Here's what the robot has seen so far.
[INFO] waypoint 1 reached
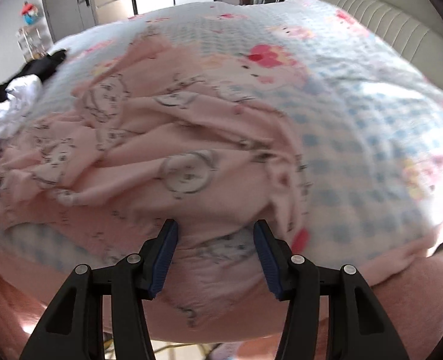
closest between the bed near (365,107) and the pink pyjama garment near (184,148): the pink pyjama garment
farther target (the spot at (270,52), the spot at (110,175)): the spot at (270,52)
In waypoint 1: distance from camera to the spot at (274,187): 11 centimeters
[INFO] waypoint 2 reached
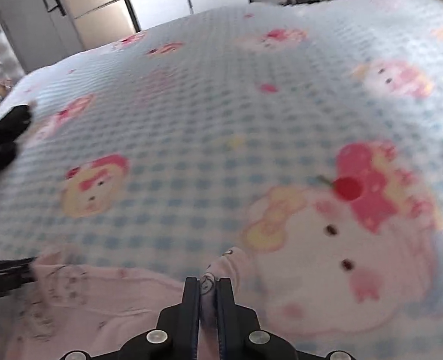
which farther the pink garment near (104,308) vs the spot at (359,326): the pink garment near (104,308)
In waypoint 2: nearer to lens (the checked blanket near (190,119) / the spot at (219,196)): the spot at (219,196)
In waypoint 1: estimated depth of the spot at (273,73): 24 centimeters
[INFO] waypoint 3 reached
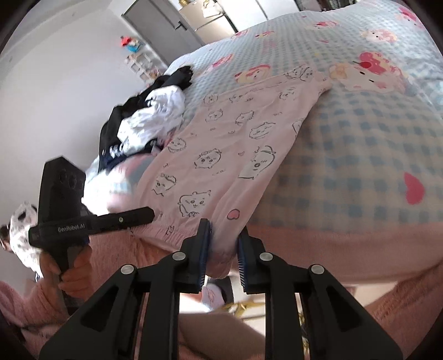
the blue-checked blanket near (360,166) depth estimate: 14 centimeters
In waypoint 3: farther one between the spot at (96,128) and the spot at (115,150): the spot at (96,128)
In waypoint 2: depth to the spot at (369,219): 20 centimeters
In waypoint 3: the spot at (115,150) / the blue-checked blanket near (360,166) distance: 62 centimeters
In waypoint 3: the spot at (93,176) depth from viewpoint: 64 centimeters
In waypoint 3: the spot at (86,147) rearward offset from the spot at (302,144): 145 centimeters
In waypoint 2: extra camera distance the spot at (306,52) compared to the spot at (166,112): 9 centimeters
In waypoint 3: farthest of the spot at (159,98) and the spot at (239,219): the spot at (159,98)
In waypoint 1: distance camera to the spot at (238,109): 12 centimeters
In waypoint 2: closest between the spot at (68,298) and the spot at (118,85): the spot at (68,298)
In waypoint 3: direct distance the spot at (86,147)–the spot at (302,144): 236 centimeters
